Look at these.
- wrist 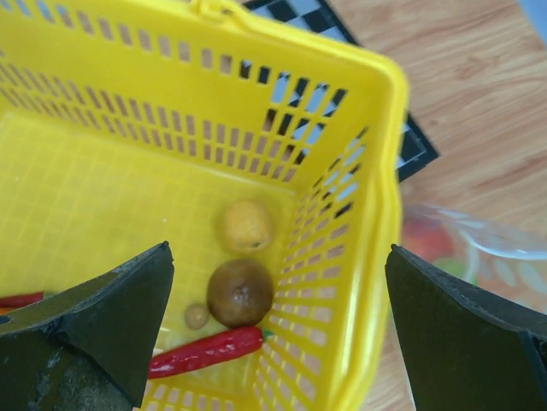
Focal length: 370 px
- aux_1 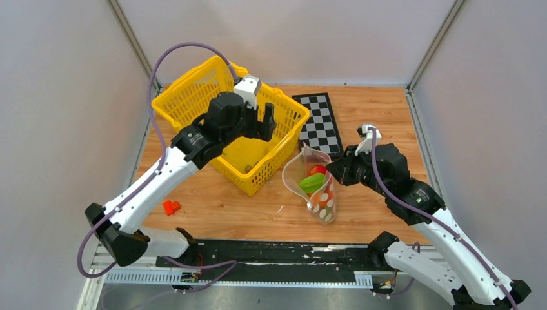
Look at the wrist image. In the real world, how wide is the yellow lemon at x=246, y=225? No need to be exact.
About 6 centimeters
